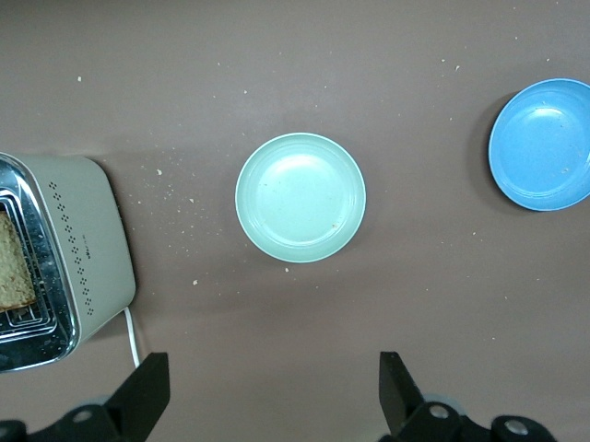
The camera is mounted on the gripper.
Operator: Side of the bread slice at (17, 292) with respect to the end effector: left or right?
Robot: To center on the bread slice at (17, 292), the arm must translate left.
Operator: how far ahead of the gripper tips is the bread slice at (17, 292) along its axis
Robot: The approach depth from the fingertips to the bread slice at (17, 292) is about 22.1 cm.
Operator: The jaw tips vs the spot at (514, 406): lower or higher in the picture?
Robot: The jaw tips are higher in the picture.
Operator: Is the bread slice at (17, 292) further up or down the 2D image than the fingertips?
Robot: The bread slice at (17, 292) is further up in the 2D image.
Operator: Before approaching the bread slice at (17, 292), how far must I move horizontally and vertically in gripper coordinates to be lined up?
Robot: The alignment correction needed for the bread slice at (17, 292) in the gripper's own frame is 29.8 cm to the left and 3.1 cm down.
